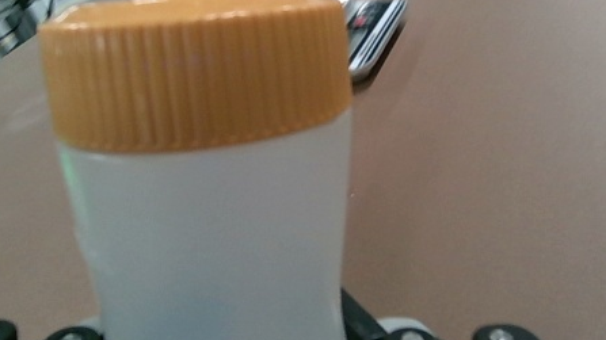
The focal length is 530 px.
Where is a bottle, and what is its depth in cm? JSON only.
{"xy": [198, 91], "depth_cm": 7.7}
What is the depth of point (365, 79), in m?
0.455
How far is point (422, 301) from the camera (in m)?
0.255
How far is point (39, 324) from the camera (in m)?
0.310
